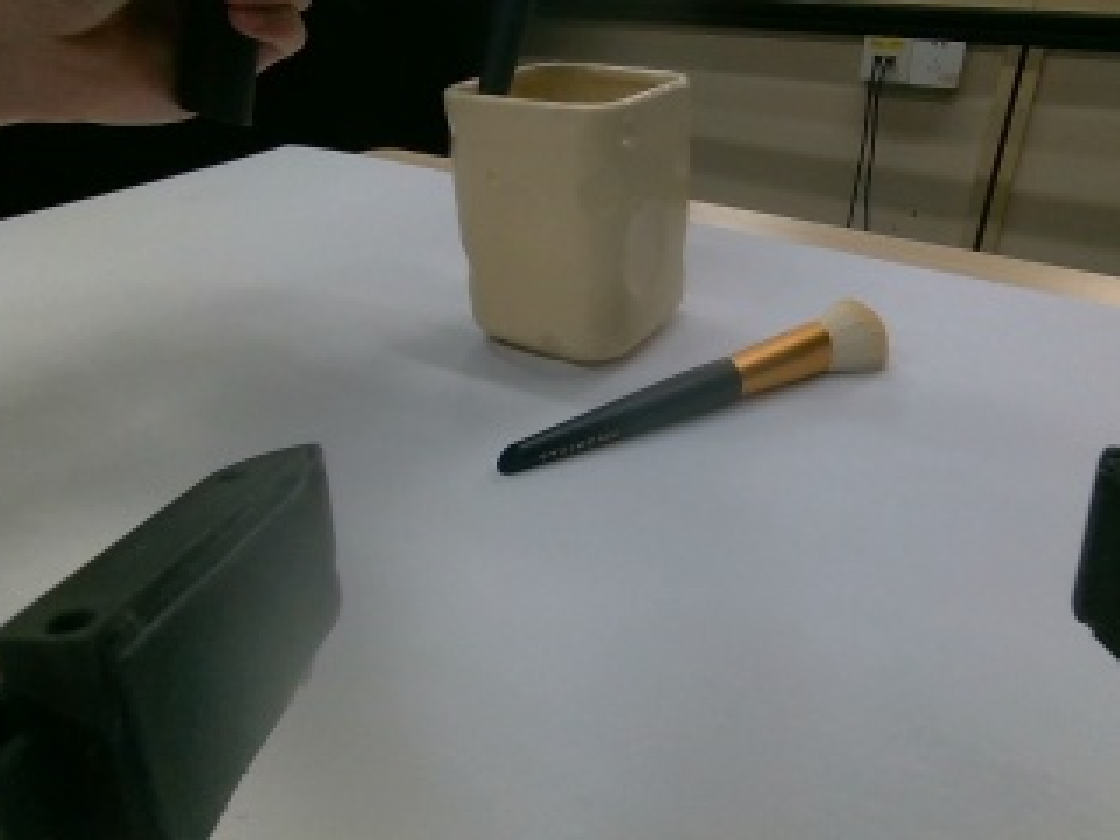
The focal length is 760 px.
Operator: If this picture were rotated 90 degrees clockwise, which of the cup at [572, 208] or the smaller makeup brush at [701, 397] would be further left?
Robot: the smaller makeup brush
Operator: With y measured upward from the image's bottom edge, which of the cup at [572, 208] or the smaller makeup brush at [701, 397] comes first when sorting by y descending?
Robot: the cup
